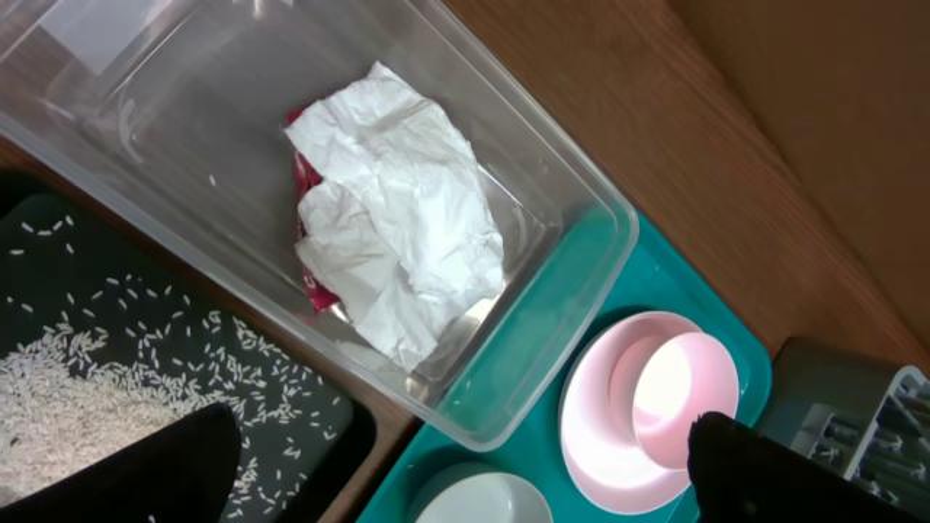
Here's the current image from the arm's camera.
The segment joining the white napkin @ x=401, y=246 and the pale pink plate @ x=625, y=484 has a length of 0.32 metres.
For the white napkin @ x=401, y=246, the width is 0.18 metres.
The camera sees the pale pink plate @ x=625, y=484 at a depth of 0.44 metres.
